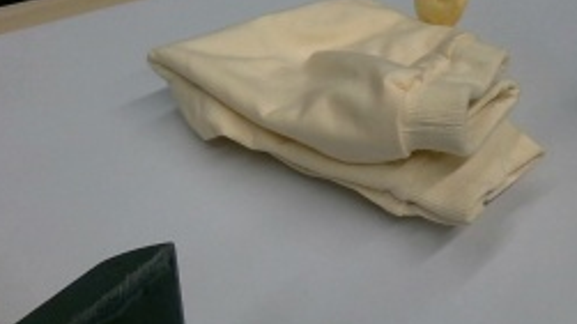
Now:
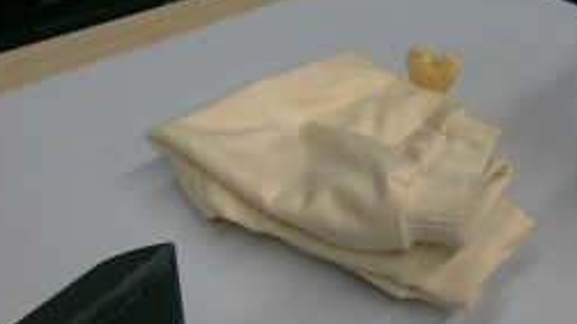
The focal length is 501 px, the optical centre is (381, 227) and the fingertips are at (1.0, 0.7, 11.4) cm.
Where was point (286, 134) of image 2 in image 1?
[289, 65]
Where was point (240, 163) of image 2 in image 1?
[238, 81]
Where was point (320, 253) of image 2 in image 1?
[318, 171]
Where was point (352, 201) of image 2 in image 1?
[349, 105]
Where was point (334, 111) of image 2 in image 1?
[339, 47]
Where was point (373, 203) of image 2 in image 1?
[369, 106]
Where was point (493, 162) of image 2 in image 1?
[497, 82]
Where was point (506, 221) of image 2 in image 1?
[512, 145]
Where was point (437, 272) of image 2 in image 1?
[437, 185]
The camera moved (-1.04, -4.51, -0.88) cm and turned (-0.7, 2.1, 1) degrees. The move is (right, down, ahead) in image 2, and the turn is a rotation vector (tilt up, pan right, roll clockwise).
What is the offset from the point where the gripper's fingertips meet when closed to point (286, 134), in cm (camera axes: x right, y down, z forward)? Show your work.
Match in image 1: (289, 65)
Lens distortion: small
Without the rotation = (289, 65) rotated by (0.7, -2.1, -1) degrees = (267, 59)
Disparity in y = 59 - 134 = -75 px
Pixels from centre = 59 - 227 = -168 px
Depth = (focal length × move down - pixels from centre × move ahead) / disparity = (501 × (-4.51) - (-168) × (-0.88)) / (-75) = (-2259.51 - 147.84) / (-75) = -2407.35 / (-75) = 32.1 cm
Right of the camera = (x - centre x) × depth / focal length = (286 - 381) × 32.1 / 501 = -6.1 cm
Down from the camera = (y - centre y) × depth / focal length = (134 - 227) × 32.1 / 501 = -6.0 cm
Offset = (right, down, depth) - fingertips = (-6.1, -6.0, 32.1) - (1.0, 0.7, 11.4) = (-7.1, -6.7, 20.7) cm
Between the fingers? no
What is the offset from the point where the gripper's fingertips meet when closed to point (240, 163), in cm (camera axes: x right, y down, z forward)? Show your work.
Match in image 1: (238, 81)
Lens distortion: small
Without the rotation = (238, 81) rotated by (0.7, -2.1, -1) degrees = (215, 75)
Disparity in y = 75 - 163 = -88 px
Pixels from centre = 75 - 227 = -152 px
Depth = (focal length × move down - pixels from centre × move ahead) / disparity = (501 × (-4.51) - (-152) × (-0.88)) / (-88) = (-2259.51 - 133.76) / (-88) = -2393.27 / (-88) = 27.2 cm
Right of the camera = (x - centre x) × depth / focal length = (240 - 381) × 27.2 / 501 = -7.7 cm
Down from the camera = (y - centre y) × depth / focal length = (163 - 227) × 27.2 / 501 = -3.5 cm
Offset = (right, down, depth) - fingertips = (-7.7, -3.5, 27.2) - (1.0, 0.7, 11.4) = (-8.7, -4.2, 15.8) cm
Between the fingers? no
